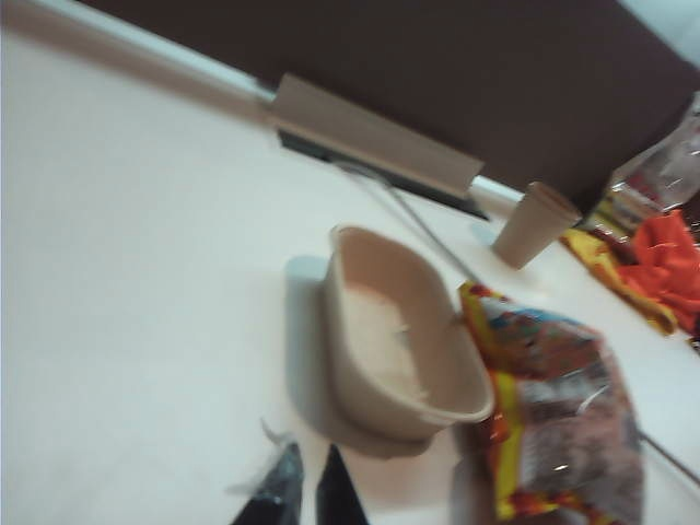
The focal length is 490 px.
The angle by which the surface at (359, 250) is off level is 70 deg.
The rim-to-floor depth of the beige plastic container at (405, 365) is 4.7 cm.
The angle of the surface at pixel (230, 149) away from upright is 90 deg.
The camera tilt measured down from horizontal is 29 deg.
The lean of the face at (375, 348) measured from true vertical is 90 deg.
